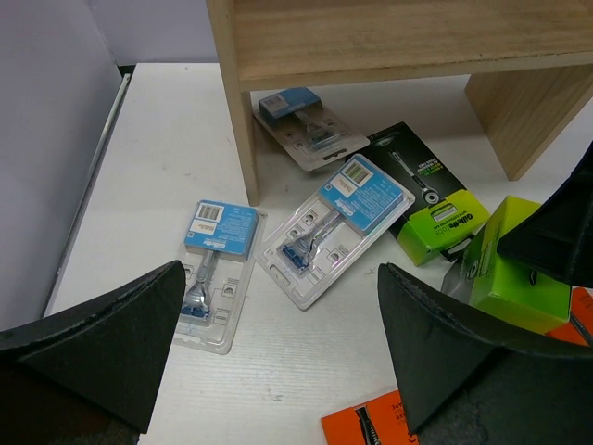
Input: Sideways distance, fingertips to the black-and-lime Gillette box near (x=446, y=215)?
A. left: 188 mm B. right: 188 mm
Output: B. right: 188 mm
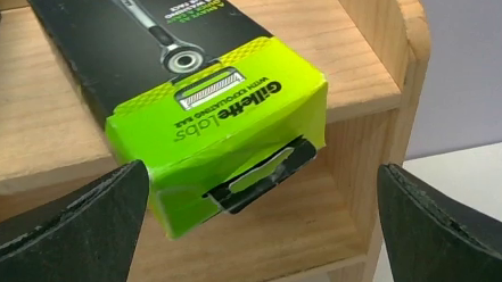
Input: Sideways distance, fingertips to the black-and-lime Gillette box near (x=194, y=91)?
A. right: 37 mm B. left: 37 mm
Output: B. left: 37 mm
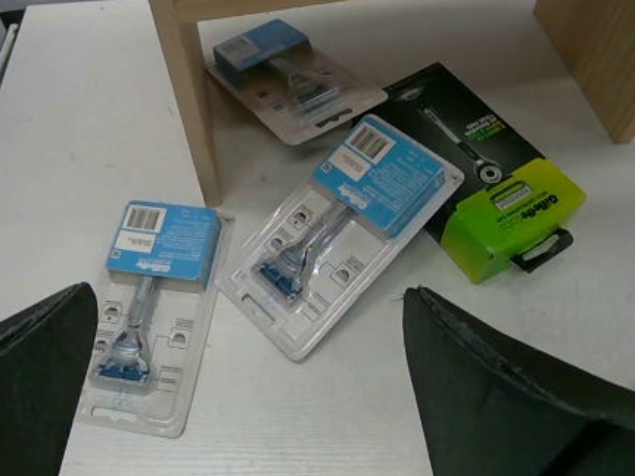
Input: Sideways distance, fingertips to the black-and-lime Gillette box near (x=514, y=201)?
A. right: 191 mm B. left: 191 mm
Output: A. right: 191 mm
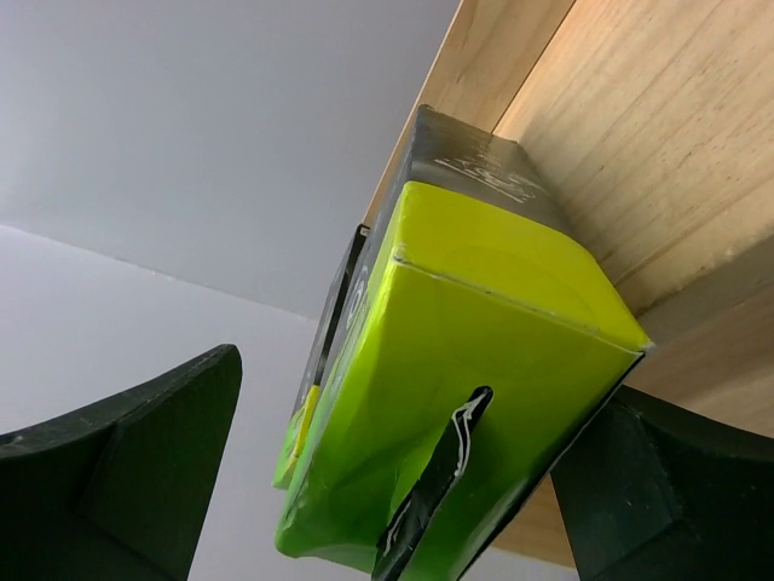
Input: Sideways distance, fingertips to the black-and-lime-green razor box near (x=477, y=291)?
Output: Right: 18 mm.
